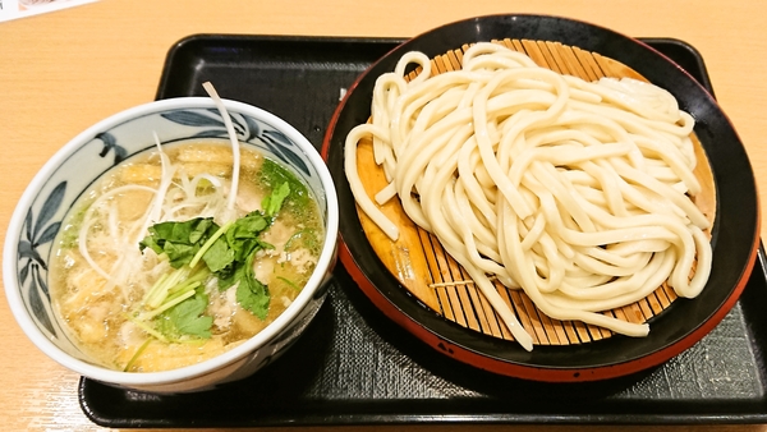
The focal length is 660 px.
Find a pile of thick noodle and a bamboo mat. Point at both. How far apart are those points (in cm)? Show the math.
Pile of thick noodle: pixel (541, 182), depth ≈ 38.6 cm
Bamboo mat: pixel (454, 280), depth ≈ 38.0 cm
Difference across the image ≈ 7.7 cm
Depth difference = 38.6 - 38.0 = 0.6 cm
Total distance = sqrt(difference across the image^2 + depth difference^2) = sqrt(7.7^2 + 0.6^2) = 7.7 cm
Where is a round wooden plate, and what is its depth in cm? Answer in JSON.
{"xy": [557, 341], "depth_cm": 35.4}
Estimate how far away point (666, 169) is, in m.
0.409
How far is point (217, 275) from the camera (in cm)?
31.7
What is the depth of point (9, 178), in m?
0.454
